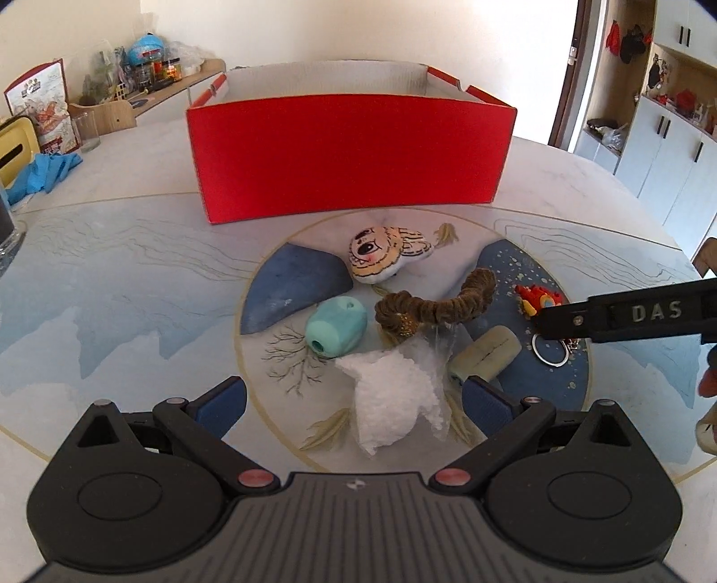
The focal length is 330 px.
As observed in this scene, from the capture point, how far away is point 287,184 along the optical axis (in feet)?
0.862

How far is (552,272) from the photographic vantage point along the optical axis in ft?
0.830

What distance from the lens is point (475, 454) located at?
6.6 cm

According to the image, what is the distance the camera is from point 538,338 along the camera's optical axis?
204 millimetres

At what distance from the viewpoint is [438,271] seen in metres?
0.246

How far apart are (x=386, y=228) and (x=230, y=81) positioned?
1.016 ft

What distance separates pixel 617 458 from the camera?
5.0cm

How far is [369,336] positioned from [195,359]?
4.20 inches

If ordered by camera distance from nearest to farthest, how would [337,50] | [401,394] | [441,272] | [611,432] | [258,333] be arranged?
[611,432] → [401,394] → [258,333] → [441,272] → [337,50]

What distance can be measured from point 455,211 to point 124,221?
1.114 ft

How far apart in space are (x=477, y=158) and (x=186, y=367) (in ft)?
0.946

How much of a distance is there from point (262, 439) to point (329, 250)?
5.95 inches

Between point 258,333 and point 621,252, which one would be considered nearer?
point 258,333

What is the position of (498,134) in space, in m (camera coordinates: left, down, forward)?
(-0.130, -0.147, 0.256)

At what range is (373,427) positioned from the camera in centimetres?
14.2

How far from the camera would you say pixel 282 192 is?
26.7cm

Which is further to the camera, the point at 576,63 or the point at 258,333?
the point at 576,63

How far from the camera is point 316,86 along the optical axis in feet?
1.227

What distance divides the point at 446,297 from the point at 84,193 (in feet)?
1.569

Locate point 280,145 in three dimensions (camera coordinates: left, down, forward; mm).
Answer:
(56, -116, 234)

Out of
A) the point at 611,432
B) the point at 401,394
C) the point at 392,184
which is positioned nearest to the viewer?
the point at 611,432

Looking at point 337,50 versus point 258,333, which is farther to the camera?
point 337,50

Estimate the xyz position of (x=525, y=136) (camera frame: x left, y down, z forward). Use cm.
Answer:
(-69.8, -65.7, 112.2)
